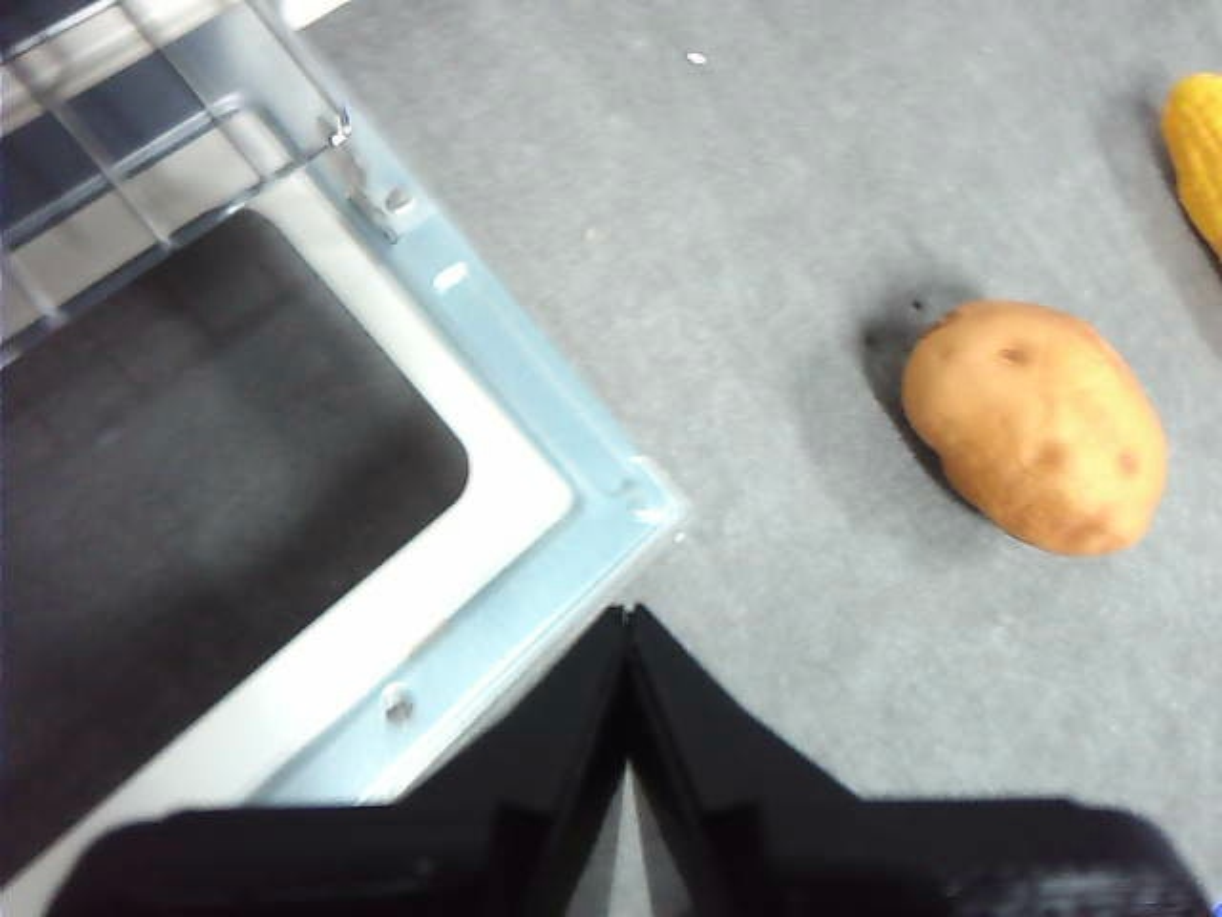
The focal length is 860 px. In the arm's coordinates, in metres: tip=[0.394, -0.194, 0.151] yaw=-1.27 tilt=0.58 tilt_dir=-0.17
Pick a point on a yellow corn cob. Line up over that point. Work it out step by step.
Yellow corn cob: pixel (1194, 104)
Going straight down, the gripper lands at: (523, 635)
Offset right in the picture: about 0.267 m
Offset up in the picture: about 0.198 m
Picture right, in the arm's axes = (cos(yaw), sin(yaw)) = (cos(-1.27), sin(-1.27)) = (0.296, -0.955)
Picture up, in the arm's axes = (-sin(yaw), cos(yaw)) = (0.955, 0.296)
Move = offset right * picture right + offset up * picture up = 0.267 * (0.296, -0.955) + 0.198 * (0.955, 0.296) = (0.268, -0.196) m
Goal = tip + move = (0.394, -0.194) + (0.268, -0.196) = (0.662, -0.390) m
Length of the move = sqrt(0.268^2 + (-0.196)^2) = 0.332 m
Already lined up (within 0.02 m)? 0.332 >= 0.02, so no
